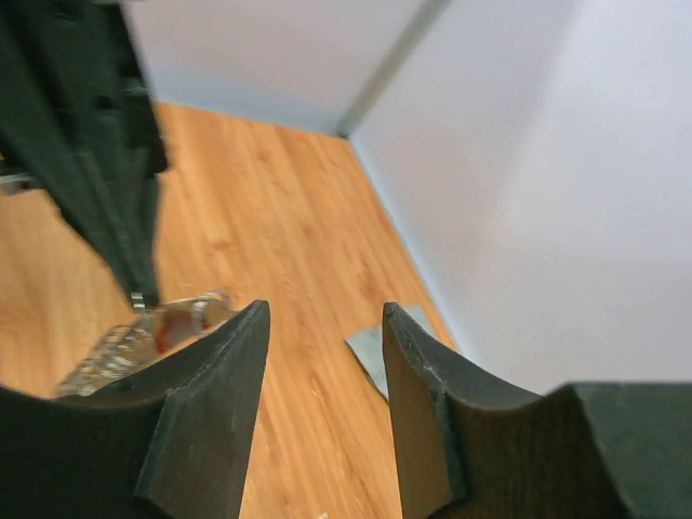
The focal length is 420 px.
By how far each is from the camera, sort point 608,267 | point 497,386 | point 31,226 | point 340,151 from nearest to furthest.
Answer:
point 497,386, point 31,226, point 608,267, point 340,151

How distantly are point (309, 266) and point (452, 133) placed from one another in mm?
410

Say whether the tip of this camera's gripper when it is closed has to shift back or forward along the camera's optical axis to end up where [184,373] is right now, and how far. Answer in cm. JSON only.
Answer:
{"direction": "back", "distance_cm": 6.7}

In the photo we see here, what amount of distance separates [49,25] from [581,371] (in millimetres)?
778

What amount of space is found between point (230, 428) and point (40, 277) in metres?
0.504

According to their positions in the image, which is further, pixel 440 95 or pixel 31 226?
pixel 440 95

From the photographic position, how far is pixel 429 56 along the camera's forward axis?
0.897m

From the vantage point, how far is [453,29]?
850 millimetres

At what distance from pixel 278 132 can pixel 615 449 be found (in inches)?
36.99

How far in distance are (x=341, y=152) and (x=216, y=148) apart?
330 millimetres

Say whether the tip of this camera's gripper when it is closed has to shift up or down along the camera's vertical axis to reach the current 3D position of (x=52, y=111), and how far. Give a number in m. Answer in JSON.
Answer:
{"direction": "up", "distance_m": 0.073}

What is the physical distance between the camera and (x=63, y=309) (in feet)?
1.565

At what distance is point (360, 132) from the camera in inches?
41.89

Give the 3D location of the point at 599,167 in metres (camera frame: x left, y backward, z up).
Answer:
(-0.405, -0.657, 0.142)

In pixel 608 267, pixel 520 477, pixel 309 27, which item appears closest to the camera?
pixel 520 477

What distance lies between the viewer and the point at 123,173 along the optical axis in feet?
0.547

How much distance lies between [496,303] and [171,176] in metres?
0.619

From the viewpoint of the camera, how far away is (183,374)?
0.270 ft

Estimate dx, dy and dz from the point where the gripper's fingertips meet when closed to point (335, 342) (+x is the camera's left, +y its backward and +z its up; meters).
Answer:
(0.005, -0.522, -0.116)

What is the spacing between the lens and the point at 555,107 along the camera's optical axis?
704 mm

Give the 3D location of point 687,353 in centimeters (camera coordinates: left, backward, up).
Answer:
(-47.9, -58.0, -13.4)

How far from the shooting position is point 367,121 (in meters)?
1.046

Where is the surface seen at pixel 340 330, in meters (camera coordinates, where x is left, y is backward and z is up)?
(0.004, -0.688, -0.120)

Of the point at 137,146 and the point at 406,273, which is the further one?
the point at 406,273

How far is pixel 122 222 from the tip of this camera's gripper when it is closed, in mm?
91

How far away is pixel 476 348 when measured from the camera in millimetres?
828
